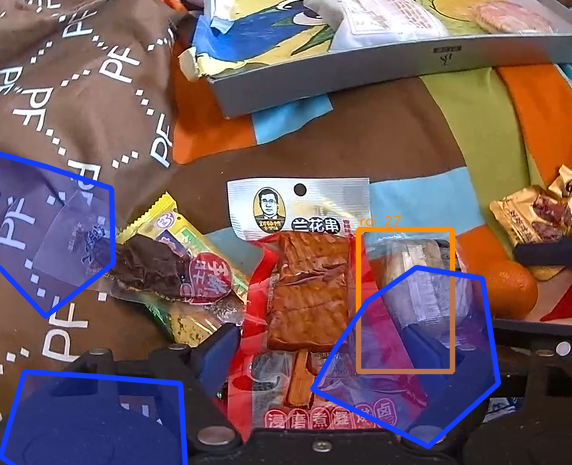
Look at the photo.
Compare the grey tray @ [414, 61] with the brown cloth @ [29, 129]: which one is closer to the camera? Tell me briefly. The brown cloth is in front.
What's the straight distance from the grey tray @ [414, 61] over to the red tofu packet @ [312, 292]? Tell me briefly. About 7.0 inches, straight-line.
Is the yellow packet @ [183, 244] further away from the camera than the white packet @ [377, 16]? No
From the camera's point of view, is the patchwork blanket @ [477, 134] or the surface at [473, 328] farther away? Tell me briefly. Probably the patchwork blanket @ [477, 134].
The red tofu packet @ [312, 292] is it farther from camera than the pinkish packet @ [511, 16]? No
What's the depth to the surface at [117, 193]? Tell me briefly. 7.9 inches.
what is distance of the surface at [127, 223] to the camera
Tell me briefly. That's 8.0 inches.
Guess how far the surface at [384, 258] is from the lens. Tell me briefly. Roughly 7.0 inches from the viewpoint.
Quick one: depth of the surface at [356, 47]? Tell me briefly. Close to 8.7 inches.
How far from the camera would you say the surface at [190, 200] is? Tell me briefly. Its depth is about 8.6 inches.
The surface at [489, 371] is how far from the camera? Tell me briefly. It's about 3.0 inches away.
